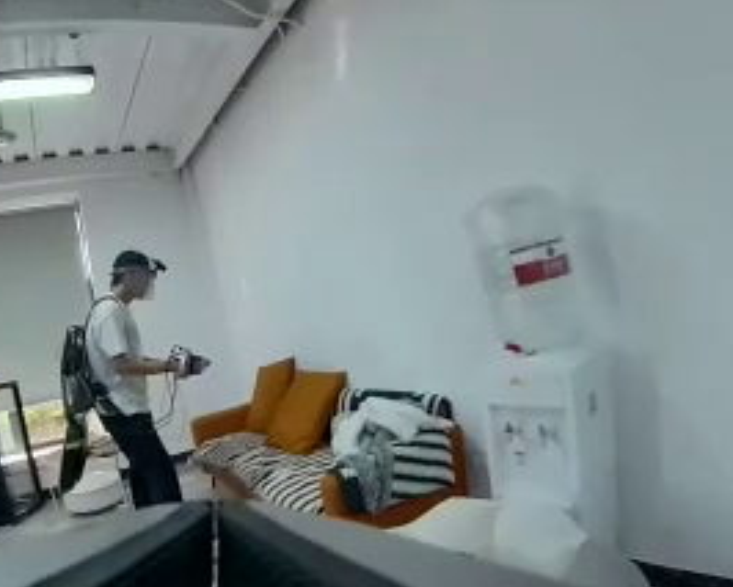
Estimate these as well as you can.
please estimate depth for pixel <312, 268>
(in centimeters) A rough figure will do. 236 centimeters
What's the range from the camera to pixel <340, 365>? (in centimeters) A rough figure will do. 230 centimeters
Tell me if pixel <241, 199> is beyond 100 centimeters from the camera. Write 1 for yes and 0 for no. 1
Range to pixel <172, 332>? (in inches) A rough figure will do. 126 inches
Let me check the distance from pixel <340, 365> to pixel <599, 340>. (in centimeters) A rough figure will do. 135 centimeters
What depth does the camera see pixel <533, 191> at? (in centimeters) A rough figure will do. 118 centimeters
